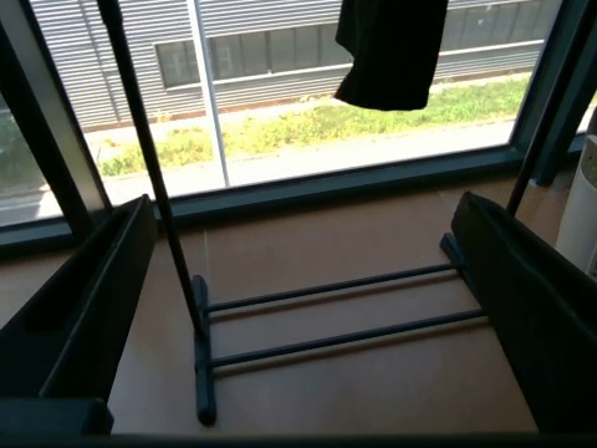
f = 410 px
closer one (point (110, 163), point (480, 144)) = point (110, 163)
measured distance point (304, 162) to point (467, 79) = 60 centimetres
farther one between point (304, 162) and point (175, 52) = point (304, 162)
